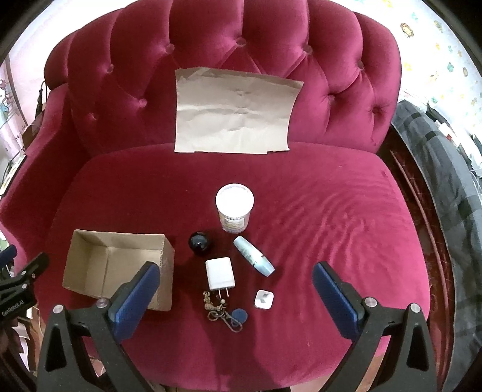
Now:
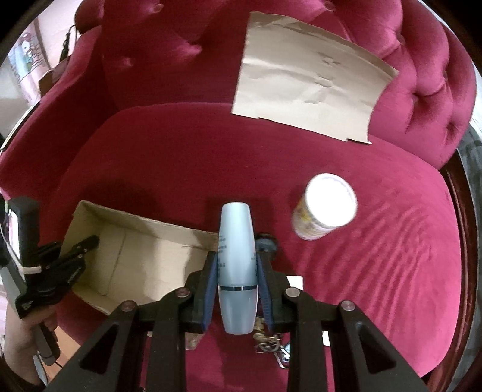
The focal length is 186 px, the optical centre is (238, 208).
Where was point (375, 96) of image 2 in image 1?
[289, 109]
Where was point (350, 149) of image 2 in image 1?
[270, 160]
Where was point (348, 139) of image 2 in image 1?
[268, 152]
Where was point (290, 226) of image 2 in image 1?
[221, 226]
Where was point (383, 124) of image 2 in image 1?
[302, 130]
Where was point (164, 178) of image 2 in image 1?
[132, 208]
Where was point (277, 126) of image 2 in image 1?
[209, 155]
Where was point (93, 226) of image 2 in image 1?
[85, 248]
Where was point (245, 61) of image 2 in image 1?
[178, 108]
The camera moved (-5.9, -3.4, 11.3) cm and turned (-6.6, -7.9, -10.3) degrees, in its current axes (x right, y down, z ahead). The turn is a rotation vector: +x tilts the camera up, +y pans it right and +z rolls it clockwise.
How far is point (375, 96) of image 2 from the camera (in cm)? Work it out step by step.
Same point in image 1: (289, 109)
Lens distortion: too large to triangulate
Depth by eye ≈ 26.3 cm
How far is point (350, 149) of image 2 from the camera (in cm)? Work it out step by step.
Same point in image 1: (270, 160)
Lens distortion: too large to triangulate
Depth by eye ≈ 30.7 cm
